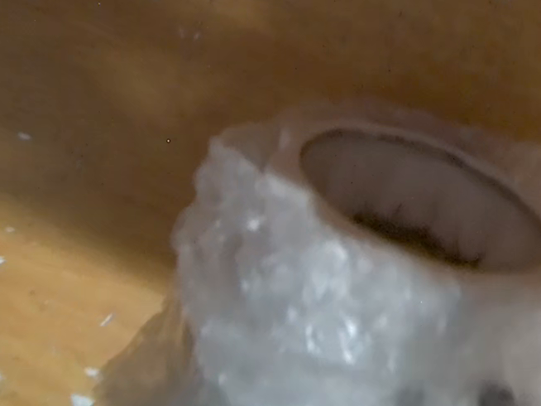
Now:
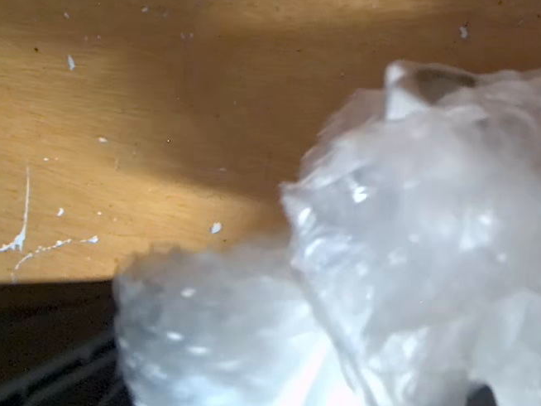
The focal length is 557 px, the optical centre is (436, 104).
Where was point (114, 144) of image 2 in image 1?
[44, 150]
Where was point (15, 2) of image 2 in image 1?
out of view
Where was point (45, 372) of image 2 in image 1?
moved
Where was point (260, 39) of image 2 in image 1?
[308, 73]
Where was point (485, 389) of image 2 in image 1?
moved
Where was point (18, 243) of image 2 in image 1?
out of view
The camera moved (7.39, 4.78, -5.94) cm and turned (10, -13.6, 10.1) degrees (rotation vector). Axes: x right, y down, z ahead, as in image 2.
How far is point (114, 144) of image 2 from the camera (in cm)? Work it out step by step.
Match in image 1: (44, 150)
Lens distortion: small
With the camera's turn undone = (44, 150) rotated by (-10, 13.6, -10.1) degrees = (226, 291)
Disparity in y = 291 - 144 = 147 px
Pixels from centre = 291 - 104 = 187 px
Depth = (focal length * move down - pixels from centre * move ahead) / disparity = (557 * 4.78 - 187 * (-5.94)) / 147 = (2662.46 - (-1110.78)) / 147 = 3773.24 / 147 = 25.7 cm
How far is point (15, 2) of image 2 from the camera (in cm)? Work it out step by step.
Match in image 1: out of view, so can't triangulate
Depth: about 27.3 cm
